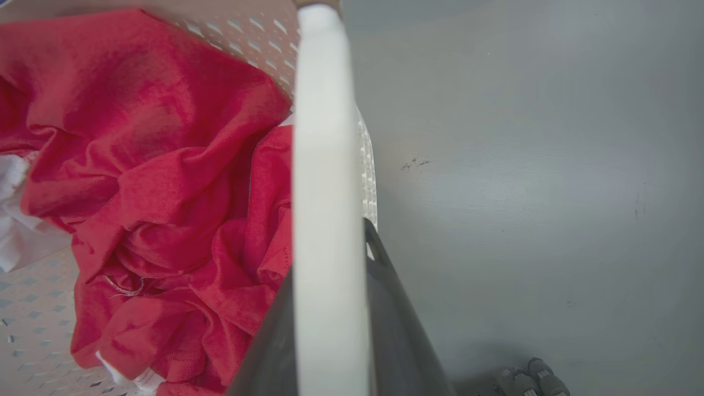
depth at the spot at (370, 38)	343 mm.
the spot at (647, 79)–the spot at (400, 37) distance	280 mm.
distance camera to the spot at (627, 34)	282 mm.
